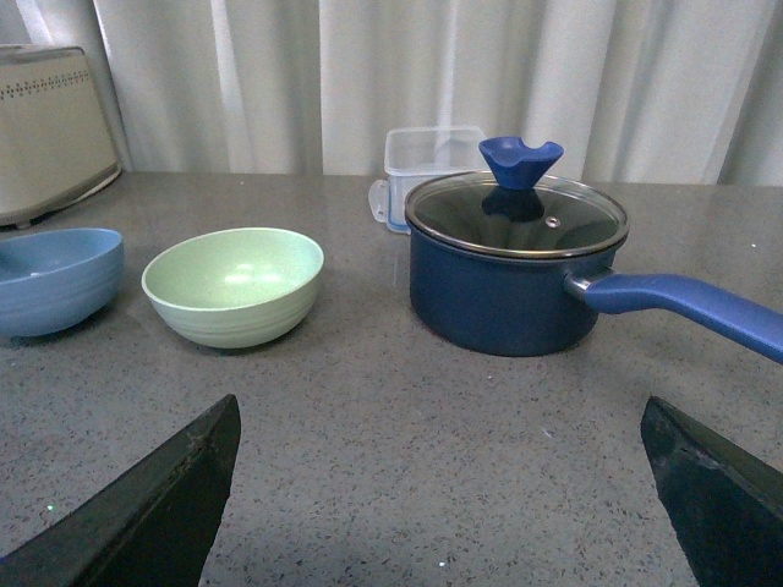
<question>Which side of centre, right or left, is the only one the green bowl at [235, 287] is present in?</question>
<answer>Left</answer>
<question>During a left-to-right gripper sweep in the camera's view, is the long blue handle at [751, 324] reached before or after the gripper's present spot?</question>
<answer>After</answer>
